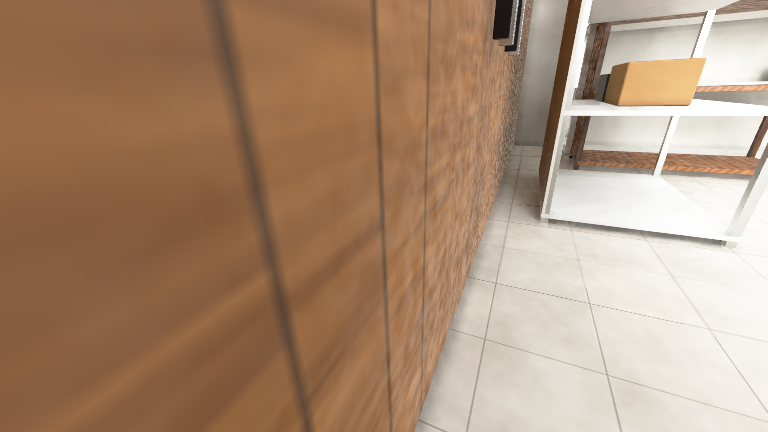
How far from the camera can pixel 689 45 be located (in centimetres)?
262.4

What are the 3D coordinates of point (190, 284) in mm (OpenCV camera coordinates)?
(-92, 32, 140)

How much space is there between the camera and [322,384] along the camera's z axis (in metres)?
0.263

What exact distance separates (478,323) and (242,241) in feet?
3.019

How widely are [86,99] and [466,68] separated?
2.116 ft

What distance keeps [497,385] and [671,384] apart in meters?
0.424

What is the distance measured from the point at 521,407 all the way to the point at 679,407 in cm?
35.6

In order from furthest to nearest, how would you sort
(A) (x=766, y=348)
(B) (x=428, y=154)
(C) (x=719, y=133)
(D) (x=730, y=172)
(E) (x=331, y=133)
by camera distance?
(C) (x=719, y=133)
(D) (x=730, y=172)
(A) (x=766, y=348)
(B) (x=428, y=154)
(E) (x=331, y=133)

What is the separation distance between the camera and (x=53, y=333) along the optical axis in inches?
3.89

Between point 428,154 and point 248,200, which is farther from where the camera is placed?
point 428,154

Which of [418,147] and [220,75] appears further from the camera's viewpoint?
[418,147]

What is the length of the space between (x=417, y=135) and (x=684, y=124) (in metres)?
3.811

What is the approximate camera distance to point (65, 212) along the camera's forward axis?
0.097m

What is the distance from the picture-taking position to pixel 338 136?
0.233 metres

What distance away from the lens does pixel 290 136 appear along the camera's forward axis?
185 millimetres

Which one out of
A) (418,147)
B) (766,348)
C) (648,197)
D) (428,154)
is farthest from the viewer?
(648,197)

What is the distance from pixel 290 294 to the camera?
0.206 m

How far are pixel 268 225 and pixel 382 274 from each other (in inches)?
7.85

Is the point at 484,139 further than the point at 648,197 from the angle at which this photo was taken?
No

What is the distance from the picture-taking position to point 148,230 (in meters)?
0.120

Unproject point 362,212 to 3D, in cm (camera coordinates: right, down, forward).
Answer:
(-2.1, -0.3, 28.7)

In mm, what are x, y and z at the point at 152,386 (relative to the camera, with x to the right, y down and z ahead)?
(-102, 75, 130)

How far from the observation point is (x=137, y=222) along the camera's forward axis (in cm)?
11.7
